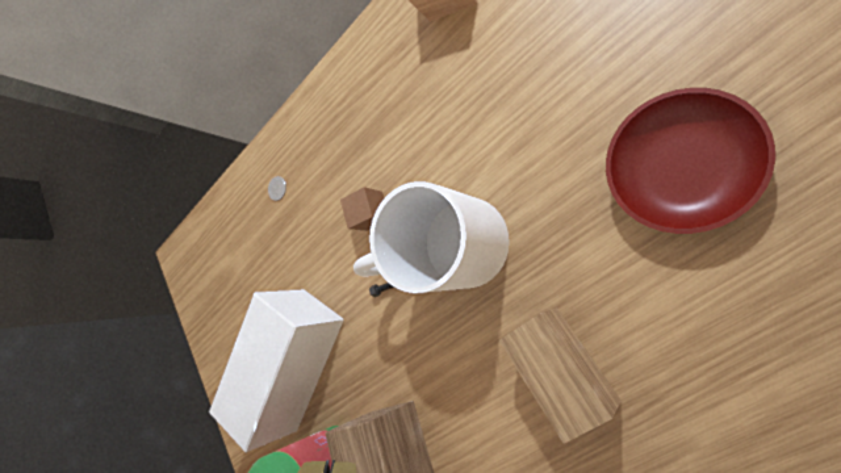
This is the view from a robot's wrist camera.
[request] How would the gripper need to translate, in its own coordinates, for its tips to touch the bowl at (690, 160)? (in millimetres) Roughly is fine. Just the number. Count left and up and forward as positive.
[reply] -188, +55, +187
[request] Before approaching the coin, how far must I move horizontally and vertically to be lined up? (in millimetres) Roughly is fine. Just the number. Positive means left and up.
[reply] +123, +2
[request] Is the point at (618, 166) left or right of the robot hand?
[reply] right
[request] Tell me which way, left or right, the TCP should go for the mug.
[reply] right
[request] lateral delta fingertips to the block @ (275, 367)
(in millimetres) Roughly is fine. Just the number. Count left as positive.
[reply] +95
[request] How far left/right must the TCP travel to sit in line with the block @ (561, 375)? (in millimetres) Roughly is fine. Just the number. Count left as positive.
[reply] -107
